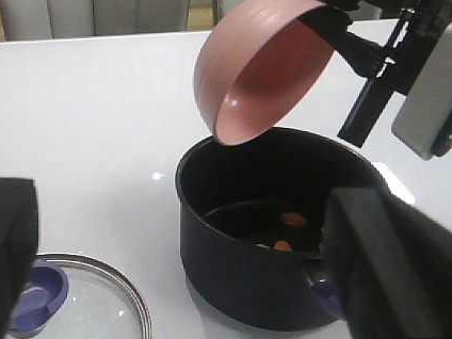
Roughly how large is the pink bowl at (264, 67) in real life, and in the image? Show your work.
True size ≈ 11.2 cm
Edge pixels: (203, 117), (319, 1)
Size in the image = √((319 − 203)² + (117 − 1)²) = 164 px
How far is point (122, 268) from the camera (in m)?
0.452
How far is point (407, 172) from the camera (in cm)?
58.2
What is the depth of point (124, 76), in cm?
80.0
